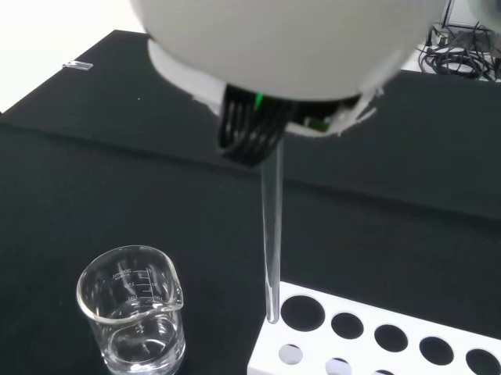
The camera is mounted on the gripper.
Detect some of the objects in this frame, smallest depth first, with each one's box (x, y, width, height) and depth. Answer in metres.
- white test tube rack: [247, 282, 254, 93]; 0.323 m
- glass beaker: [77, 245, 109, 130]; 0.394 m
- clear plastic piece: [63, 60, 30, 11]; 0.807 m
- black cable bundle: [417, 23, 80, 58]; 2.649 m

